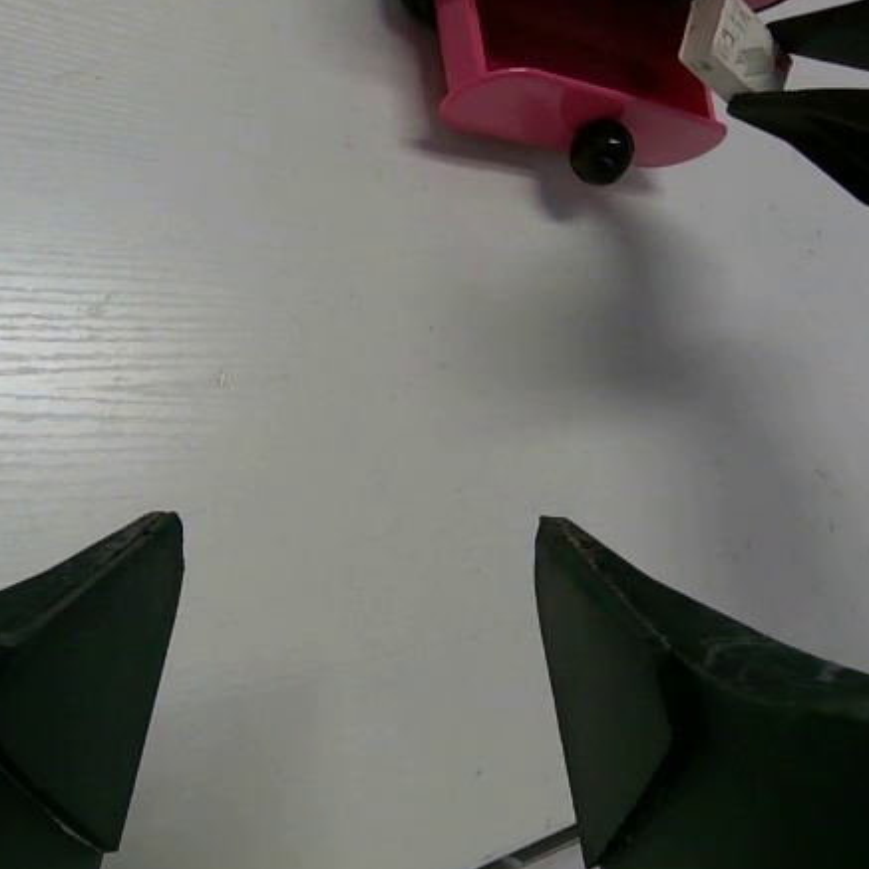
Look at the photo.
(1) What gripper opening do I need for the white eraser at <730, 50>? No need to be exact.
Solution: About 35 mm.
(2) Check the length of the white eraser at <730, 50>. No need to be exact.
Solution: About 50 mm.
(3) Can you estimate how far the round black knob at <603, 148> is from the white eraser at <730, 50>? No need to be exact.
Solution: About 64 mm.
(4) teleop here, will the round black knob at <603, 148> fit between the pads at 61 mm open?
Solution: Yes.
